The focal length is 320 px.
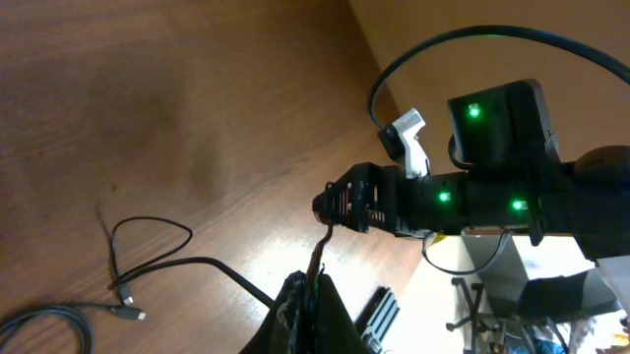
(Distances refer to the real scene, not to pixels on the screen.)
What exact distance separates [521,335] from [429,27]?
2247 mm

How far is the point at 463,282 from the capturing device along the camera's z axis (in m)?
2.612

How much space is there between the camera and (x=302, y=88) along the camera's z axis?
626 mm

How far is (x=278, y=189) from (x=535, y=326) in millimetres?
2262

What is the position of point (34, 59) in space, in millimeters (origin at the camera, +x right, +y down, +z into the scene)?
(-314, -132, 353)

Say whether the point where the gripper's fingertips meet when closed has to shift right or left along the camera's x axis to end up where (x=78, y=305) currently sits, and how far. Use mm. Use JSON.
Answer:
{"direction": "left", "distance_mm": 255}

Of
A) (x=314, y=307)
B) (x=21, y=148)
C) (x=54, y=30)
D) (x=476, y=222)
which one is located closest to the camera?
(x=314, y=307)

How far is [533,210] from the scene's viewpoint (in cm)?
25.2

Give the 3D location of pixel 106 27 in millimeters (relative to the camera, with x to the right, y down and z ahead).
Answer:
(-270, -195, 408)

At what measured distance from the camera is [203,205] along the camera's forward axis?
453mm

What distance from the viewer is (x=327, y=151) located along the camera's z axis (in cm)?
64.2

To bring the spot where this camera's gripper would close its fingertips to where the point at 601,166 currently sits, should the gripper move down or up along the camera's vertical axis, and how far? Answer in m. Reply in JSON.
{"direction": "up", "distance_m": 0.041}

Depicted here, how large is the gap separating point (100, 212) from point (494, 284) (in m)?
3.143

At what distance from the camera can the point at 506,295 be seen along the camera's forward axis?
8.952 ft

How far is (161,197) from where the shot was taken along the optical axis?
1.370 ft

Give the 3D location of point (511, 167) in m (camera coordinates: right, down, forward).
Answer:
(0.164, -0.008, 0.266)

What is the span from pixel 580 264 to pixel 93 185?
299.8 cm

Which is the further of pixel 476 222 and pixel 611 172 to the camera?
pixel 476 222

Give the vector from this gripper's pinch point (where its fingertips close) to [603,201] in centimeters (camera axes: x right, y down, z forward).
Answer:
(19.6, -1.8, 11.8)

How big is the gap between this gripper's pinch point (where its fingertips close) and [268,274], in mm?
431

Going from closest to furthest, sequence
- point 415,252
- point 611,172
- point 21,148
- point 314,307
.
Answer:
point 314,307
point 611,172
point 21,148
point 415,252

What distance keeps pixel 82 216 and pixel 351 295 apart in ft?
1.512

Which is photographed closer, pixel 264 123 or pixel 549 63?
pixel 264 123

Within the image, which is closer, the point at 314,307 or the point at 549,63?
the point at 314,307

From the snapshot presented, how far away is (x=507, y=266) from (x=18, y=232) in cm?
309.6

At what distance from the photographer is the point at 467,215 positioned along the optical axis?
0.289 m

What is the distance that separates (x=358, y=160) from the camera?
702 mm
